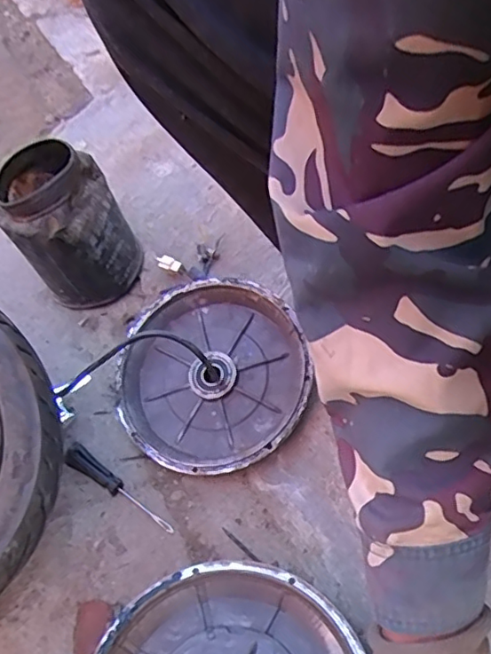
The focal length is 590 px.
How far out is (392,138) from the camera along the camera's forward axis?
0.886ft

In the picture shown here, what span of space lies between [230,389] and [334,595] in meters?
0.24

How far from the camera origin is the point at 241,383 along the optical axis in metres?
0.63

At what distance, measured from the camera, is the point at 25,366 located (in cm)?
53.5

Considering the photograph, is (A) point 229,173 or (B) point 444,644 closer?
(B) point 444,644

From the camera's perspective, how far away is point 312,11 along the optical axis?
0.876 ft

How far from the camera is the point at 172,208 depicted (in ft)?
2.88

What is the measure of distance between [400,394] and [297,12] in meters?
0.18

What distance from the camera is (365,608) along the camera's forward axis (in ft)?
1.57

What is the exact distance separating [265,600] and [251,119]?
36.2 cm

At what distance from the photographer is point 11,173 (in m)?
0.74

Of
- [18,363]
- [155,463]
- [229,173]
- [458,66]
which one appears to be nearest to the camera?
[458,66]

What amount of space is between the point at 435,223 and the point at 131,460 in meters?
0.45

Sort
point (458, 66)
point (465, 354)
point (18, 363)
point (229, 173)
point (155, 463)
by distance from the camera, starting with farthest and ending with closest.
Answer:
point (155, 463) → point (18, 363) → point (229, 173) → point (465, 354) → point (458, 66)

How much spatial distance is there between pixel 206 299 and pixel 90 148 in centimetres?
48.9

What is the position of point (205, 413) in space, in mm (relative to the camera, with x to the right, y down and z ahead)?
(-43, 95, 629)

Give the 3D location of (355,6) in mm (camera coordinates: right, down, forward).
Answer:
(43, -123, 247)

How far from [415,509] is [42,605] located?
0.39 m

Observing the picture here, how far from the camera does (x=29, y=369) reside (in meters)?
0.54

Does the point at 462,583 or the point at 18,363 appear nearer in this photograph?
the point at 462,583

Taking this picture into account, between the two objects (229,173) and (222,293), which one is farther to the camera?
(222,293)

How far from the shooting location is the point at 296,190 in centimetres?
31.3

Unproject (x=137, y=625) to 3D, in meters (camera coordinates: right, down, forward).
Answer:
(-0.088, 0.242, 0.447)
